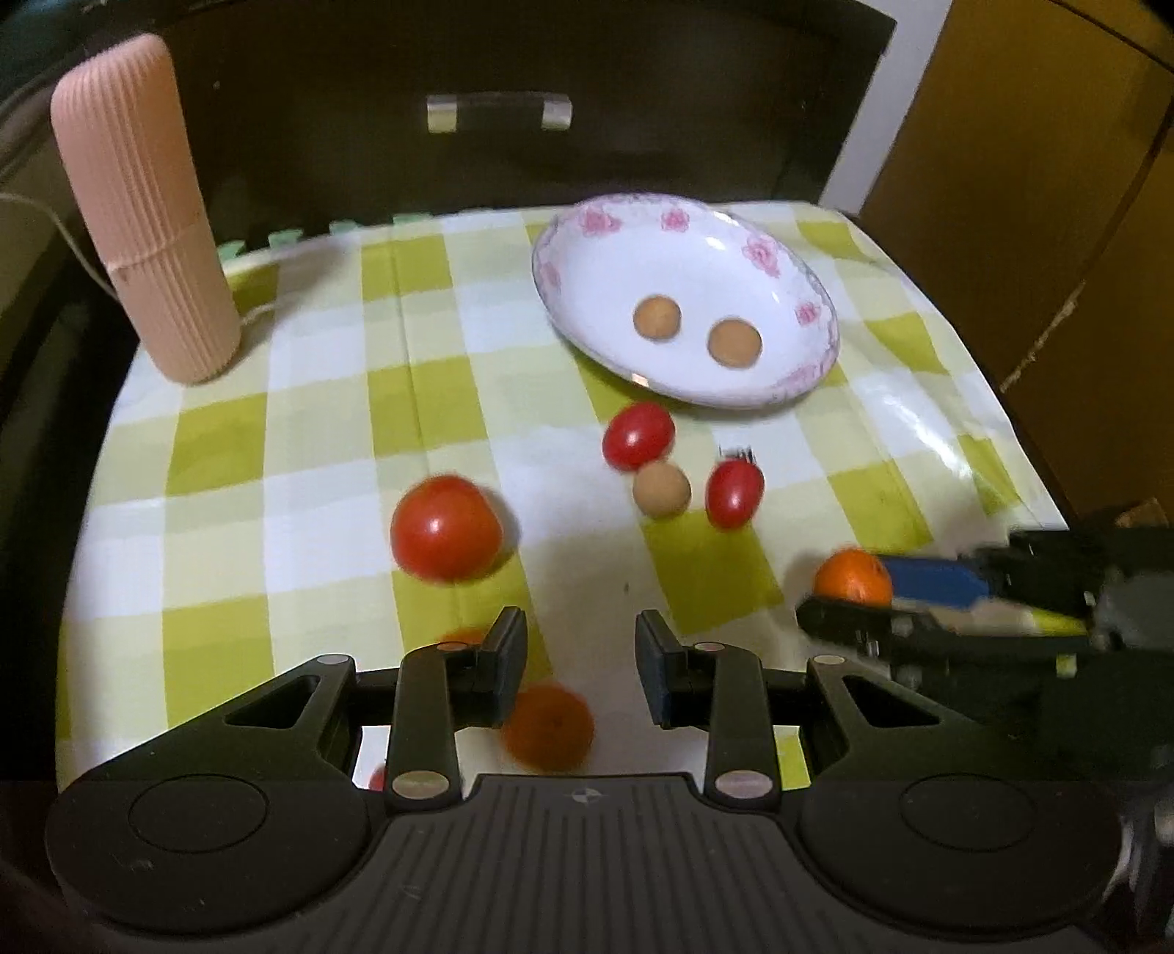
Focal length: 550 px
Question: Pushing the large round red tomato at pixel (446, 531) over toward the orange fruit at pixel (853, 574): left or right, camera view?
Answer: right

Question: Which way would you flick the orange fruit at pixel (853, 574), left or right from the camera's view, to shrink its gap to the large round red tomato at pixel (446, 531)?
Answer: left

